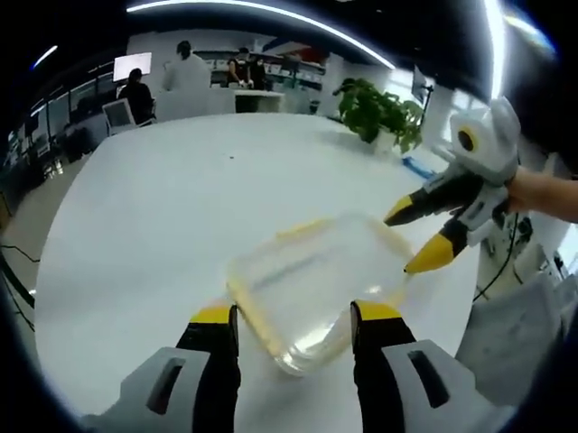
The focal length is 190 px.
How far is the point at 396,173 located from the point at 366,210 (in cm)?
33.5

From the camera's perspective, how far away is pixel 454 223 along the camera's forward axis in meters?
0.132

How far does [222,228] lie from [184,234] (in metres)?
0.057

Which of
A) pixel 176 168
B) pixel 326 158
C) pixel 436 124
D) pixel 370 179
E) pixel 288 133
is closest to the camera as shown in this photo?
pixel 176 168

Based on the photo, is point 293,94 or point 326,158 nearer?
point 326,158

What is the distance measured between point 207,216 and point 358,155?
55.8 centimetres

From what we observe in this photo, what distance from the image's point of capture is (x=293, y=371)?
0.134 m

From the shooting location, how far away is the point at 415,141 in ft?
2.162

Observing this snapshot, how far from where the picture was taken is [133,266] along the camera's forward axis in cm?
17.8

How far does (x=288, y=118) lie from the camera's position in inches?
37.52

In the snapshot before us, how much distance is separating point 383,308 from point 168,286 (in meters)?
0.215

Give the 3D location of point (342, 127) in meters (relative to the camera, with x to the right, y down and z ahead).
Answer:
(0.286, -0.539, 1.034)

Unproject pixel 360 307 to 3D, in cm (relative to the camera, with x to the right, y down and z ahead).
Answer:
(3.9, 5.2, 9.9)

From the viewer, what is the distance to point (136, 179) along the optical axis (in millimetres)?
316

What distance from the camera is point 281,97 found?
2320 mm

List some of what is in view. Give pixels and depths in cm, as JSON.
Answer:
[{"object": "white counter", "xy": [181, 207], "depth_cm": 27.7}, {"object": "plant", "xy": [379, 112], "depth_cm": 56.9}, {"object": "container", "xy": [316, 293], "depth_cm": 19.8}]

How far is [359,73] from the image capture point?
3.856 m

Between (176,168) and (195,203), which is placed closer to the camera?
(195,203)
